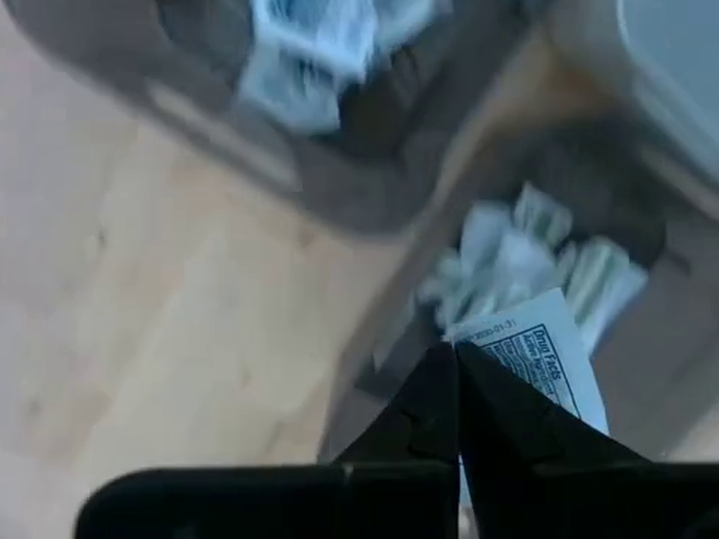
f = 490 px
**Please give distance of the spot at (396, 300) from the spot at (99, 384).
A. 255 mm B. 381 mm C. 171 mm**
C

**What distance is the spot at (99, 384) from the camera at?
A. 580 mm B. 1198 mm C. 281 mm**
C

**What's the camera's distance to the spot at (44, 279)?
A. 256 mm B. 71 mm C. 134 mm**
A

